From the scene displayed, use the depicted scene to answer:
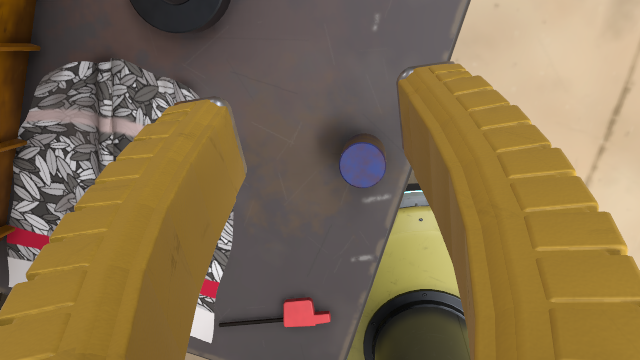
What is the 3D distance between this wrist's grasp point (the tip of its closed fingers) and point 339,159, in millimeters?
197

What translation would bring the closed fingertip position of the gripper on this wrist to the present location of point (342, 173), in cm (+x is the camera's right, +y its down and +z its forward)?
(1.4, 1.2, 16.3)

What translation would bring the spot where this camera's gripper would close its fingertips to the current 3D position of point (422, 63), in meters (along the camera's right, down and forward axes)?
(0.066, -0.058, 0.176)

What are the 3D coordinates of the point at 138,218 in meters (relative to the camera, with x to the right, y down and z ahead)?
(-0.037, 0.008, 0.110)

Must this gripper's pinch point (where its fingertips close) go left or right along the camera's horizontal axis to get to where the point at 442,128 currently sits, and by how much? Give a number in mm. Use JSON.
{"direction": "right", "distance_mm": 29}

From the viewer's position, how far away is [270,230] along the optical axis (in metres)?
0.382

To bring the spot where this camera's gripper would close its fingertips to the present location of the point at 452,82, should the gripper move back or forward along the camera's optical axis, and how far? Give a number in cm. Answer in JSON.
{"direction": "back", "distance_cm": 2.6}

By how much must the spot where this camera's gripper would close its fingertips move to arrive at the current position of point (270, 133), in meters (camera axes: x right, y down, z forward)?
(-0.033, -0.016, 0.198)

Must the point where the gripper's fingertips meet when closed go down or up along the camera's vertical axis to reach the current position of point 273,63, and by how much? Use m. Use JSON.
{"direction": "up", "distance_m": 0.061}

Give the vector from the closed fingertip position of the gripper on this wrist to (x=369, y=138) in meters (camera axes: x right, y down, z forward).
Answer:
(0.032, -0.010, 0.173)

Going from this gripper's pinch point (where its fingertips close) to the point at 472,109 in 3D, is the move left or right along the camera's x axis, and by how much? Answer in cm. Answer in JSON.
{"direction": "right", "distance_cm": 3.6}

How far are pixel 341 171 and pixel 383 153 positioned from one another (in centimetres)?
2.8

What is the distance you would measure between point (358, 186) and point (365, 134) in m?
0.040

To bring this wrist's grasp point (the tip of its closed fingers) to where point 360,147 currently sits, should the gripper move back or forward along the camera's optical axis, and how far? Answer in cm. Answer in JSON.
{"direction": "forward", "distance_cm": 15.8}

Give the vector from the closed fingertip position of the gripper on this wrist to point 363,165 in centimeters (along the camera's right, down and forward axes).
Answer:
(2.7, 0.7, 16.1)

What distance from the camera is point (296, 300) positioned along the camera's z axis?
0.388 m

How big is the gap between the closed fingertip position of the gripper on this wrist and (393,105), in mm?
193

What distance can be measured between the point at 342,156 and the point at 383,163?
25mm

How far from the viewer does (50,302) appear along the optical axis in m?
0.089

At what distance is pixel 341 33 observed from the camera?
34.5cm
